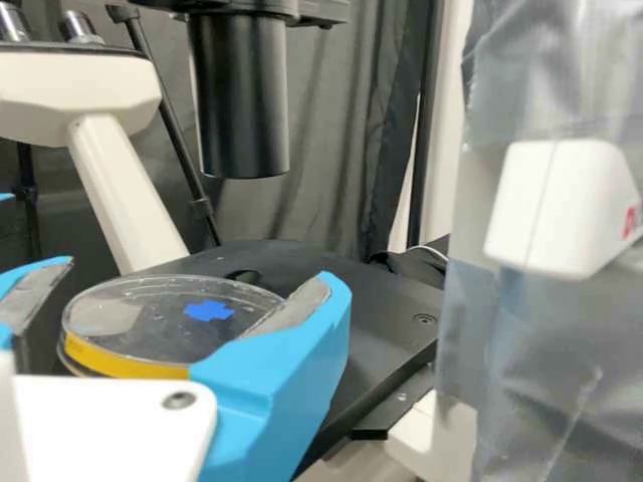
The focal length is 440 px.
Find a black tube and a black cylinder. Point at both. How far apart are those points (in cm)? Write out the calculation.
Black tube: at (429, 55), depth ≈ 86.4 cm
Black cylinder: at (237, 49), depth ≈ 19.0 cm
Difference across the image ≈ 37.0 cm
Depth difference = 86.4 − 19.0 = 67.4 cm
Straight-line distance = √(difference across the image² + depth difference²) = √(37.0² + 67.4²) = 76.9 cm
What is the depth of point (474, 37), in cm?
11.2
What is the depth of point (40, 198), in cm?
72.1
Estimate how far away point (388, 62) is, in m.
0.928
